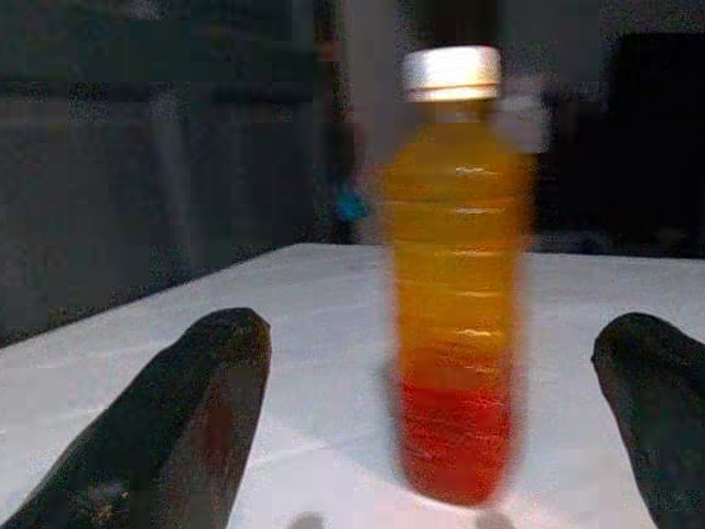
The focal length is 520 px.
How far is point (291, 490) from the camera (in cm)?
26.6
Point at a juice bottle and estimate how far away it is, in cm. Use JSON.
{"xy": [454, 275], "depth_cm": 20.8}
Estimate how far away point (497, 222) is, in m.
0.199
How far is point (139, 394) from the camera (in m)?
0.069
